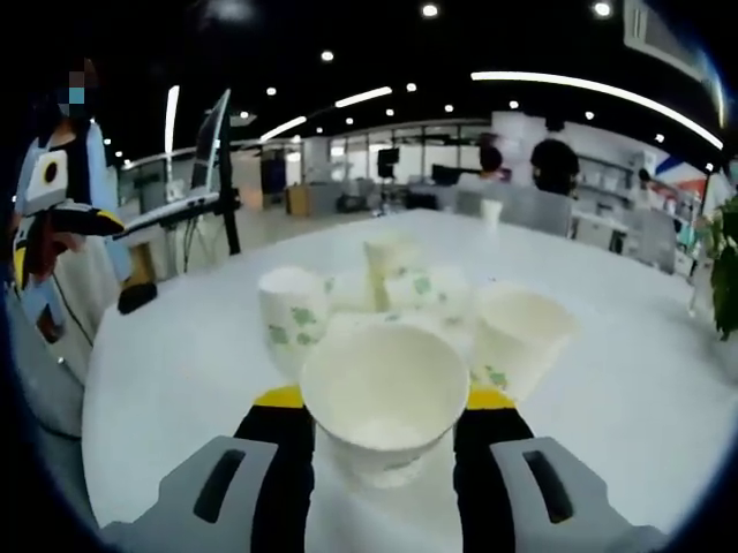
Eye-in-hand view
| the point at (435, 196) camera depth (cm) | 420.2 |
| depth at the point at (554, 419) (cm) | 13.5 |
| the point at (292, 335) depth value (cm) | 17.4 |
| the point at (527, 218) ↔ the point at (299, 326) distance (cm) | 114.8 |
